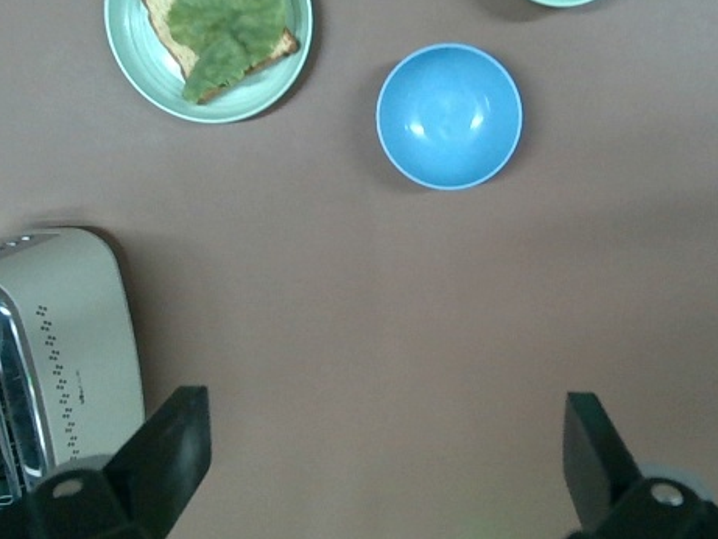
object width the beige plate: Not in the image
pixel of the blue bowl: [450, 117]
